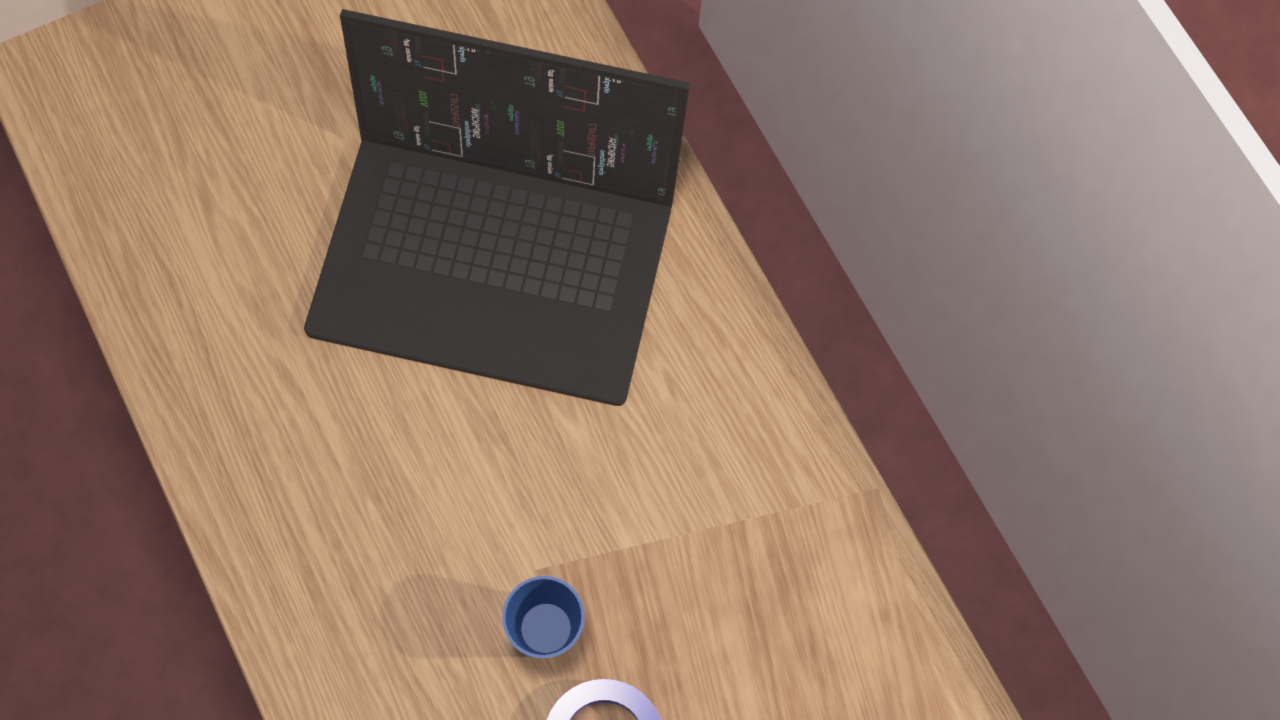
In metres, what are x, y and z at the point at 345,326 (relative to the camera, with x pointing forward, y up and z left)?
(1.603, 0.034, 0.300)

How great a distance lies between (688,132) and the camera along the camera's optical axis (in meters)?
2.477

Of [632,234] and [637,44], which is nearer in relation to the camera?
[632,234]

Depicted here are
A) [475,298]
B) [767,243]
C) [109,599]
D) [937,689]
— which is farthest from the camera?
[767,243]

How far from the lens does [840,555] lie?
1554 millimetres

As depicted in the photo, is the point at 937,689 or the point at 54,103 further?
the point at 54,103

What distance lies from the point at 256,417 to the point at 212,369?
0.229ft

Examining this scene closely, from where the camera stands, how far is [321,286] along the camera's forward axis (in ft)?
5.302

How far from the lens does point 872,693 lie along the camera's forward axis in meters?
1.513

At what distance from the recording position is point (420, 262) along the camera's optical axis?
1626mm

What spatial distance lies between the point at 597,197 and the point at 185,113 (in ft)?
1.489

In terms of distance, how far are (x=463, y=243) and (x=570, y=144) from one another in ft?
0.509

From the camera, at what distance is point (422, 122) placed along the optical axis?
1.613 m

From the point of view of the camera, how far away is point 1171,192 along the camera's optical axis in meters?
1.436

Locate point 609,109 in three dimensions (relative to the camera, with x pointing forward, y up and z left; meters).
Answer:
(1.524, 0.243, 0.030)

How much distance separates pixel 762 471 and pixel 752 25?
0.934 m

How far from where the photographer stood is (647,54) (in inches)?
99.12
